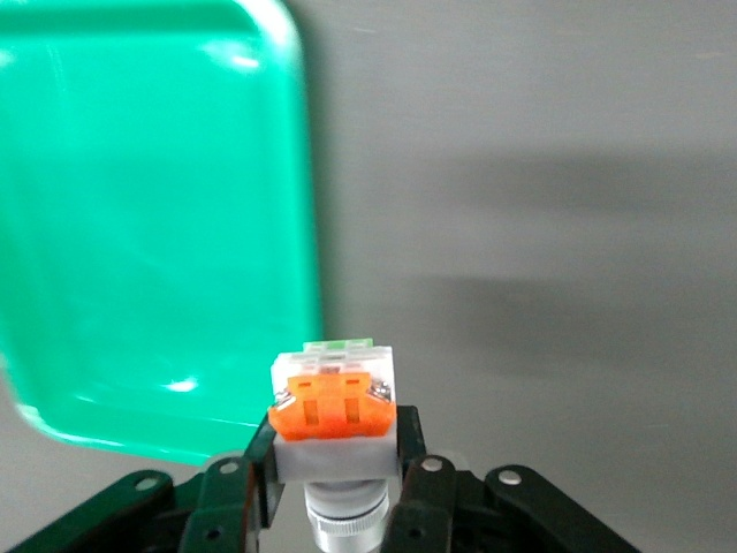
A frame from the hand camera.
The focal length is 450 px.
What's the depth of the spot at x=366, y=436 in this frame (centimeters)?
12.9 cm.
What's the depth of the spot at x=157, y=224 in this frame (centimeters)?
30.8 cm.
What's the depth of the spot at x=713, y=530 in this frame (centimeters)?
32.1 cm.
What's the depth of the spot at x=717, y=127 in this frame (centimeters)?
22.2 cm.
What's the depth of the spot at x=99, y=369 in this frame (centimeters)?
37.9 cm.
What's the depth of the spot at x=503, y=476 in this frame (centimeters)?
10.9 cm.
